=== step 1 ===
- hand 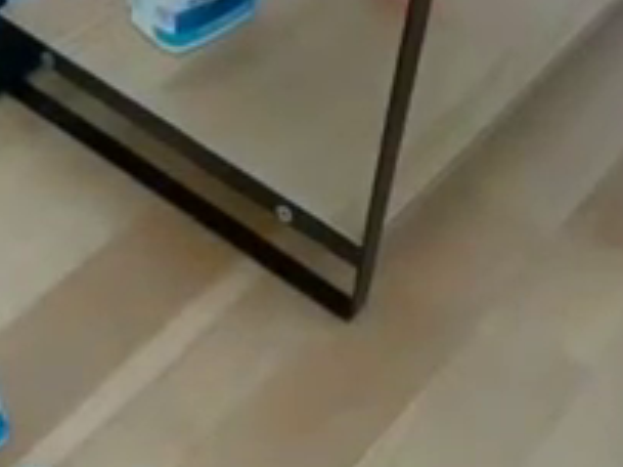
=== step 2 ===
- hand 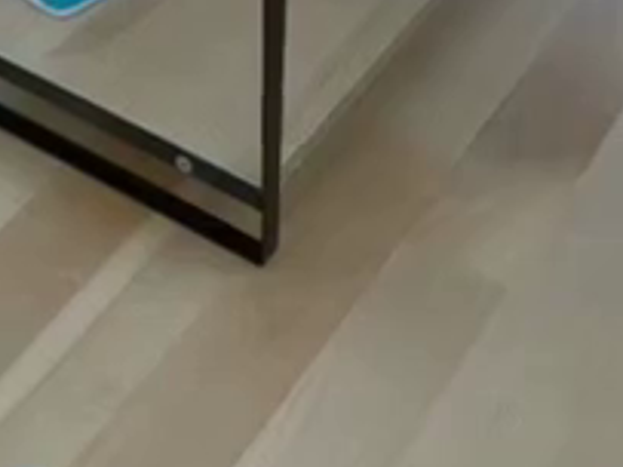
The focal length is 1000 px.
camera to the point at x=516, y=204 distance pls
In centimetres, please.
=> roughly 43.1 cm
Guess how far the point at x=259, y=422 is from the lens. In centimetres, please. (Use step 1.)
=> roughly 36.8 cm
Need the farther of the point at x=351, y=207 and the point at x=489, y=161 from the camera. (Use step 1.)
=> the point at x=489, y=161
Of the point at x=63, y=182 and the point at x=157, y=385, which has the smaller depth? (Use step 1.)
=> the point at x=157, y=385
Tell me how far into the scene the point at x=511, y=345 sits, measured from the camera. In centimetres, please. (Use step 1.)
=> roughly 40.0 cm
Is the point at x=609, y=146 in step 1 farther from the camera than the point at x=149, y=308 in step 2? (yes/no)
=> yes
